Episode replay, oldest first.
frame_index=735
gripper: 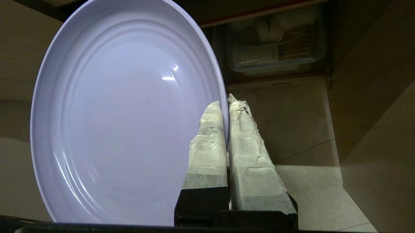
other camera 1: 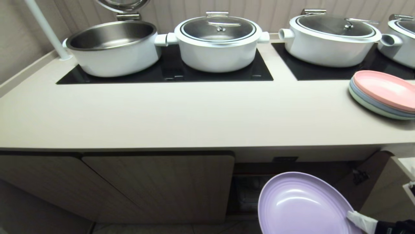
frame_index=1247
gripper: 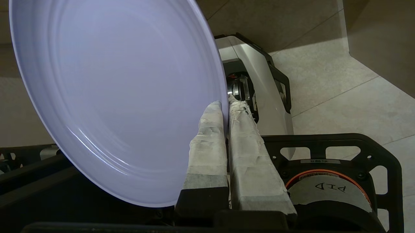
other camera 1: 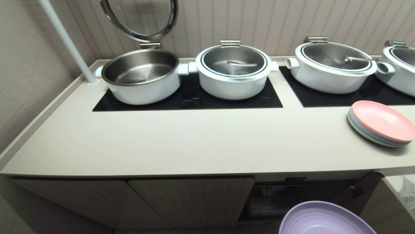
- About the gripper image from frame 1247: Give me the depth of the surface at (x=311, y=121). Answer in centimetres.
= 109.1
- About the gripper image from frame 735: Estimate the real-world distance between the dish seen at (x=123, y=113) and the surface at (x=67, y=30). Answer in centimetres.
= 8.1
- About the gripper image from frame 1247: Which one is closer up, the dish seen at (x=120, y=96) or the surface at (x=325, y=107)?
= dish seen at (x=120, y=96)
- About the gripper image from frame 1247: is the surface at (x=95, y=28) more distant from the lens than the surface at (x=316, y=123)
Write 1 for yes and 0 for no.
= 0
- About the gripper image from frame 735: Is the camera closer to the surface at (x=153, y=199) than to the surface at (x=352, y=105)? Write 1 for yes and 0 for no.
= 1
